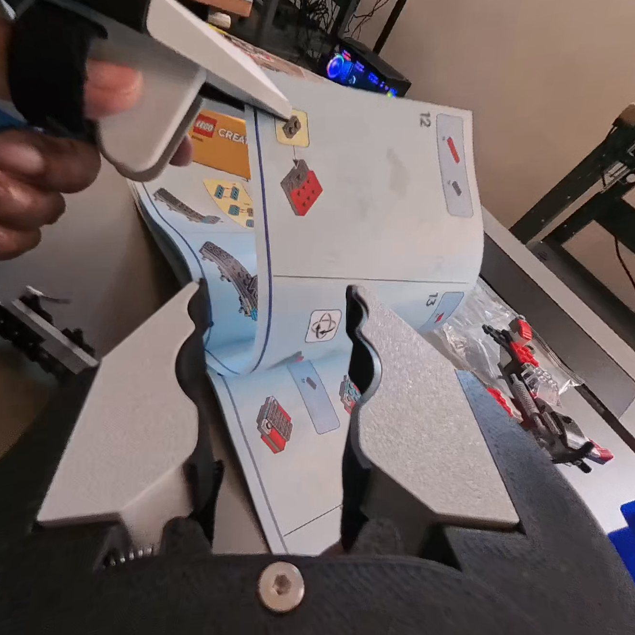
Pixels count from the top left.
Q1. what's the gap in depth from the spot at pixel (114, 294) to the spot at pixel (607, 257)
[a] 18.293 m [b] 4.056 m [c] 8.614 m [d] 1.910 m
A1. [d] 1.910 m

